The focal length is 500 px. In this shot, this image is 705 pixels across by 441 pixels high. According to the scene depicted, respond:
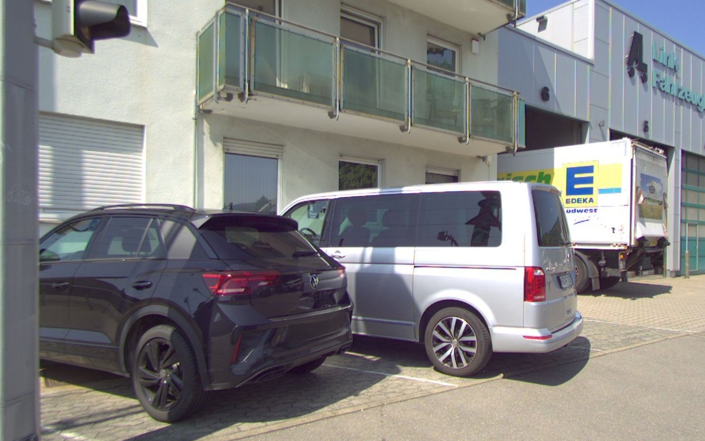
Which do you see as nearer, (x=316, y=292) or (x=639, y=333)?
(x=316, y=292)

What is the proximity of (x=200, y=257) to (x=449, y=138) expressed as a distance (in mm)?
7200

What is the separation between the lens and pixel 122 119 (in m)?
7.36

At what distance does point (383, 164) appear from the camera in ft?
33.2

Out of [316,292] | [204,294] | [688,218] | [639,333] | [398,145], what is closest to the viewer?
[204,294]

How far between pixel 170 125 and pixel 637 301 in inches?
400

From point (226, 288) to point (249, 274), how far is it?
0.60 ft

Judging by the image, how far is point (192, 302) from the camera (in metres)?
3.47

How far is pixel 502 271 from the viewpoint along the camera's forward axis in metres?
4.67

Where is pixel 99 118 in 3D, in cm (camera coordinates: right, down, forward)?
(-348, -135, 716)

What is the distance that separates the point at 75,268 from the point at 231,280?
5.18 ft

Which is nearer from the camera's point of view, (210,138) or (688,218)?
(210,138)

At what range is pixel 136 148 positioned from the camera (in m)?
7.52

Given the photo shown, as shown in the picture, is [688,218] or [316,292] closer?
[316,292]

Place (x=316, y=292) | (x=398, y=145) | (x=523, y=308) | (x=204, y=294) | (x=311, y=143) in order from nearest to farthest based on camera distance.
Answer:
(x=204, y=294), (x=316, y=292), (x=523, y=308), (x=311, y=143), (x=398, y=145)

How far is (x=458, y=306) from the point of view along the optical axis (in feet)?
16.1

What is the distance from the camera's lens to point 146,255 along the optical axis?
396 centimetres

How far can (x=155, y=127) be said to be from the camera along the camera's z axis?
24.9 feet

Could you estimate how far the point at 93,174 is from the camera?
7203mm

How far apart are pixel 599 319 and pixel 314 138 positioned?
5.92 meters

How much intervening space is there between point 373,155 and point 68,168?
5.12 meters

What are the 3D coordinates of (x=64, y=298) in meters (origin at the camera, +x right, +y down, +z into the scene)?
(-2.37, 0.62, 4.23)

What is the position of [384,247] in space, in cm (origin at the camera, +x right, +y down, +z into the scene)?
(36, 29, 546)
